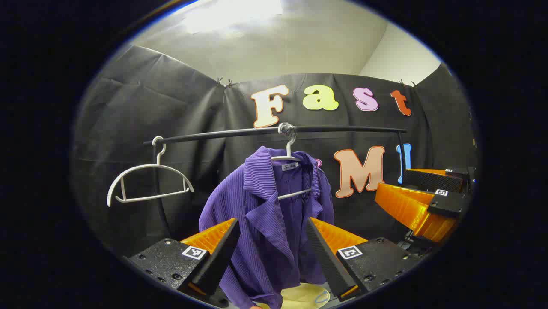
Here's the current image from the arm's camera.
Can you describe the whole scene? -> A purple ribbed garment hangs on a pale hanger from a dark rail, with an empty white hanger to its left. Colorful letters are fixed to a black backdrop behind it. Black and orange gripper parts reach in from the lower edges of the round, fisheye-style view.
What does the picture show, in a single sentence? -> A robot gripper faces a purple garment hanging on a rail in front of a black backdrop with colorful letters.
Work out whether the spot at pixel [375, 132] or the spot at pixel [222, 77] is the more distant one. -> The spot at pixel [222, 77] is the more distant one.
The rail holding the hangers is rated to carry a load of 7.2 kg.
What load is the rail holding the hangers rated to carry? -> The rail is rated to carry 7.2 kg.
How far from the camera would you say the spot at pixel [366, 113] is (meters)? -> It's about 0.660 m away.
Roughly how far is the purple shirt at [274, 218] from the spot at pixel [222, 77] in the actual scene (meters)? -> About 1.228 m apart.
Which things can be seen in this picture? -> Garment, hangers, rail, wall letters, gripper fingers
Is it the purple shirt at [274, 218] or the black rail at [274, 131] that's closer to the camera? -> The purple shirt, I think.
